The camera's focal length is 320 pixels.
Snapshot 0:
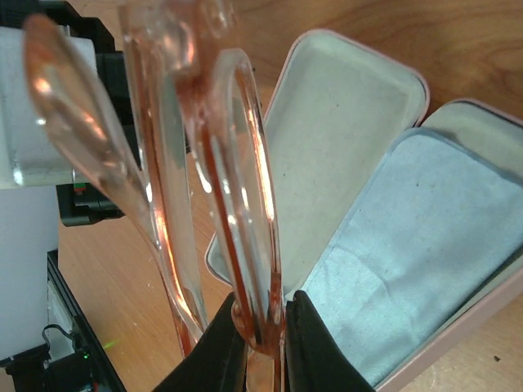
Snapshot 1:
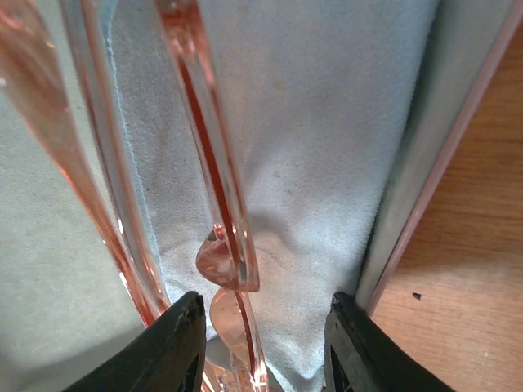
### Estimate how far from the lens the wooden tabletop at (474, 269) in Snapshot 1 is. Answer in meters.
0.076 m

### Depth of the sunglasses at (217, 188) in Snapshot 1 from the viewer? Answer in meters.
0.090 m

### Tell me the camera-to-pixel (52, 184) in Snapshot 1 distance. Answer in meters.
0.095 m

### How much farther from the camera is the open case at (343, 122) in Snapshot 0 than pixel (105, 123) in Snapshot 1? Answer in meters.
0.080 m

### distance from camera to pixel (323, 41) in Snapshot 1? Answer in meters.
0.060 m

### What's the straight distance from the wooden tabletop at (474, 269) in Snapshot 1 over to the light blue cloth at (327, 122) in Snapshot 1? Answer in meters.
0.050 m

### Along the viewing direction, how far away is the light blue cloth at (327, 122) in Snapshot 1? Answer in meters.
0.068 m

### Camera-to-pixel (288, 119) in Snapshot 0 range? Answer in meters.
0.183 m

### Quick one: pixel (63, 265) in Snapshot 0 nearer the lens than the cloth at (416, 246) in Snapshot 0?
no

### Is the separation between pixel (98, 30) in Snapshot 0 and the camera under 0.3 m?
yes

